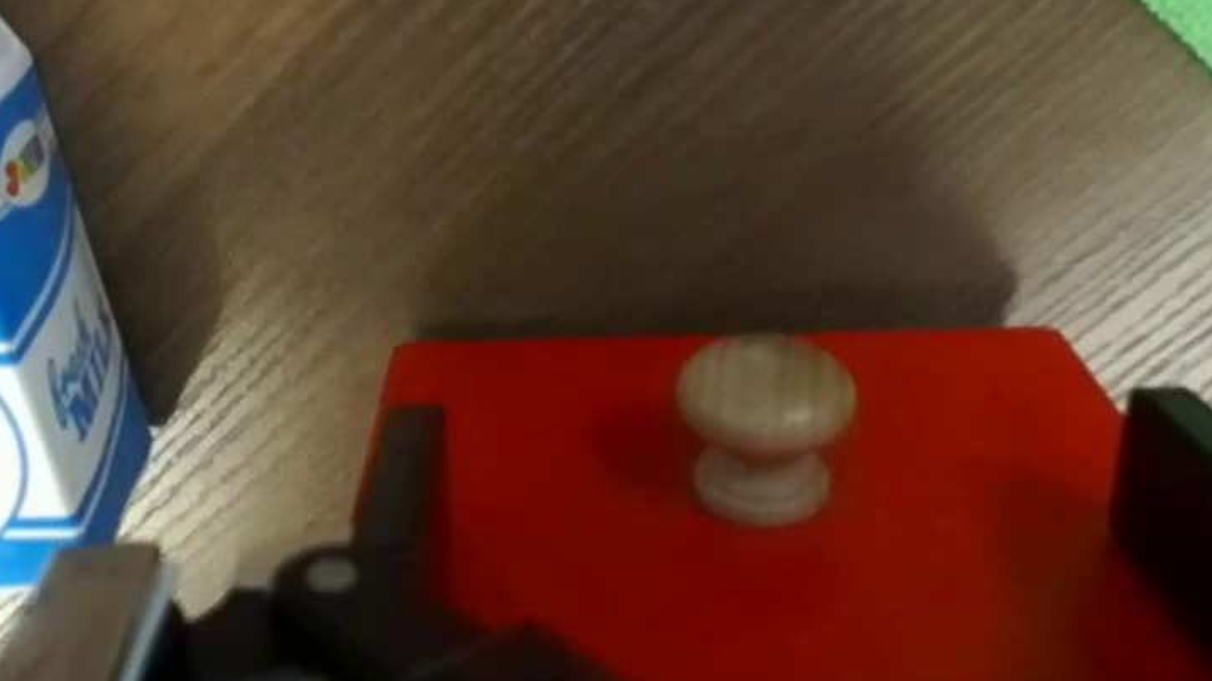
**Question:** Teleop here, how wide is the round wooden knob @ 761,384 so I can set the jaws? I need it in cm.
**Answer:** Approx. 2.0 centimeters

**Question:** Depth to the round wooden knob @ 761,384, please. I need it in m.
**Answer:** Approx. 0.167 meters

